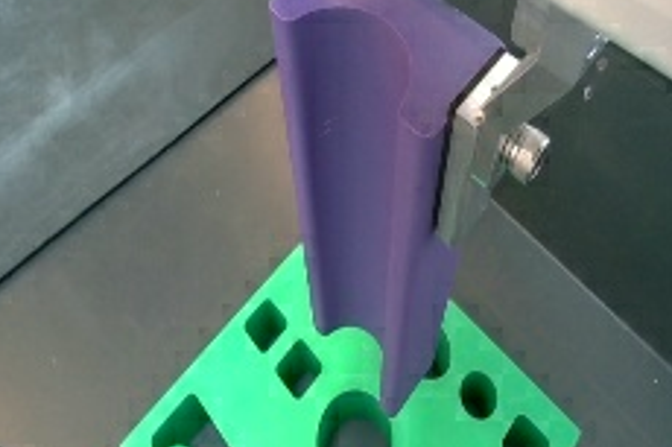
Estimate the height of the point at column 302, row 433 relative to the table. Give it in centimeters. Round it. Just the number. 5
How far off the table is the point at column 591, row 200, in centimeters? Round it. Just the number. 8
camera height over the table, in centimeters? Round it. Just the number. 38
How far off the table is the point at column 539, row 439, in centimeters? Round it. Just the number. 4
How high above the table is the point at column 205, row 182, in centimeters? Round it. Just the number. 0
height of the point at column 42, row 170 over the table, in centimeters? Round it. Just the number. 4
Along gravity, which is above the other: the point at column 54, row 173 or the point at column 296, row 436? point at column 296, row 436
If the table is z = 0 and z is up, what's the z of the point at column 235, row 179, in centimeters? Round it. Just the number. 0
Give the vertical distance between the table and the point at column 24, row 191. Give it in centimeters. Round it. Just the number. 3
